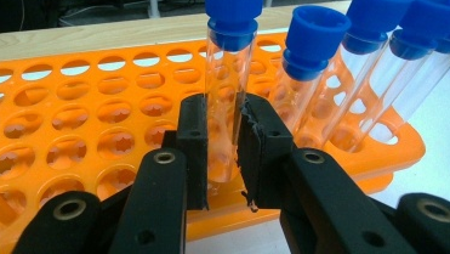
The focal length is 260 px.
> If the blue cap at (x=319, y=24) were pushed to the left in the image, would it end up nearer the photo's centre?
yes
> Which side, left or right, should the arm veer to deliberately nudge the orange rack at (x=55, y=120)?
left
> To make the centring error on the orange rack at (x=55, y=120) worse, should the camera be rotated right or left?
right
